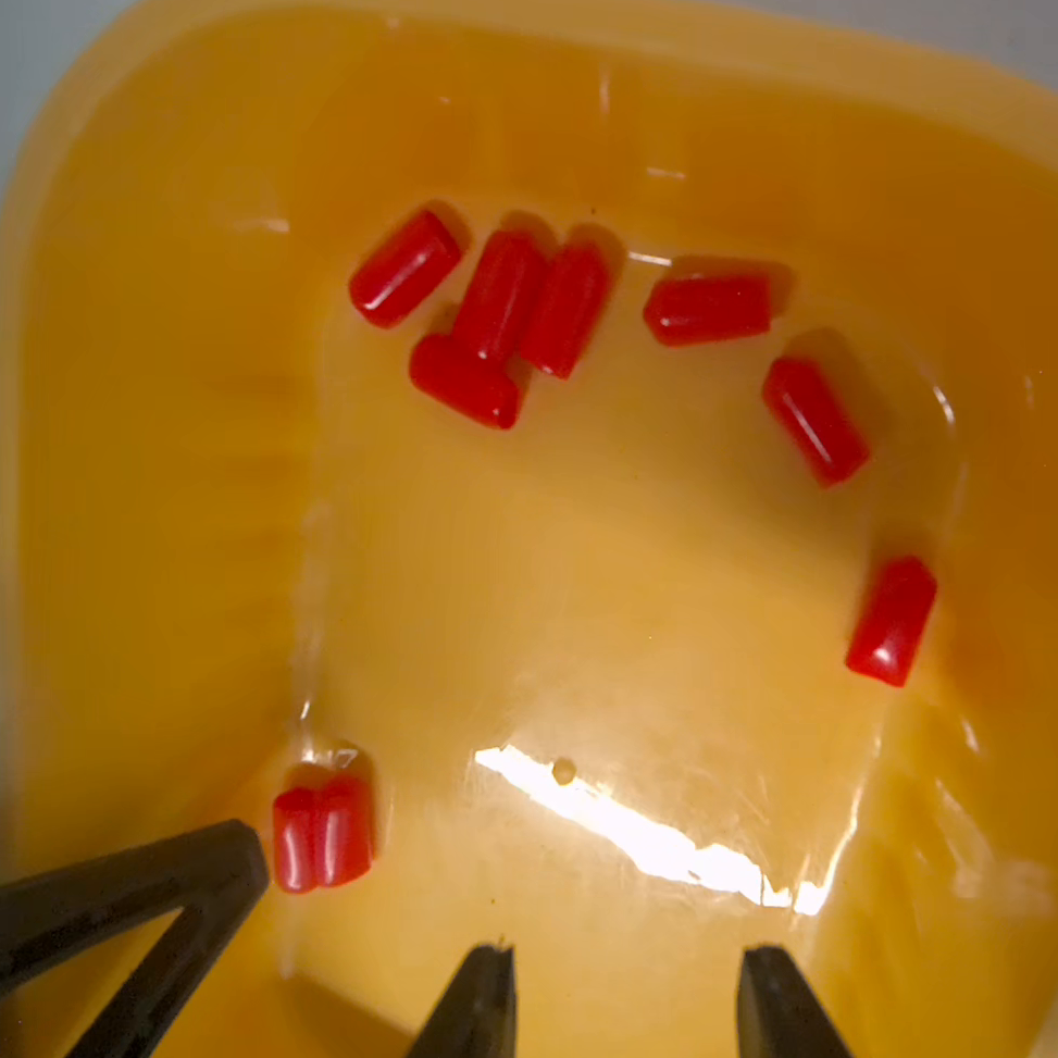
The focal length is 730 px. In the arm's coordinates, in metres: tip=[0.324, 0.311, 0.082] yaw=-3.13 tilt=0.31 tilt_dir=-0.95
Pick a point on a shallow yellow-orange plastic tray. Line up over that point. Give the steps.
Shallow yellow-orange plastic tray: at (554, 613)
Spot straight below the gripper: (670, 745)
Gap right in the picture ≈ -0.026 m
Gap up in the picture ≈ 0.027 m
Picture right, in the arm's axes = (cos(yaw), sin(yaw)) = (cos(-3.13), sin(-3.13)) = (-1.000, -0.012)
Picture up, in the arm's axes = (-sin(yaw), cos(yaw)) = (0.012, -1.000)
Move = gap right × picture right + gap up × picture up = -0.026 × (-1.000, -0.012) + 0.027 × (0.012, -1.000) = (0.026, -0.027) m
Goal = tip + move = (0.324, 0.311) + (0.026, -0.027) = (0.350, 0.284) m
Length of the move = √(0.026² + (-0.027)²) = 0.037 m
Lined up before moving (within 0.02 m)? 0.037 ≥ 0.02, so no
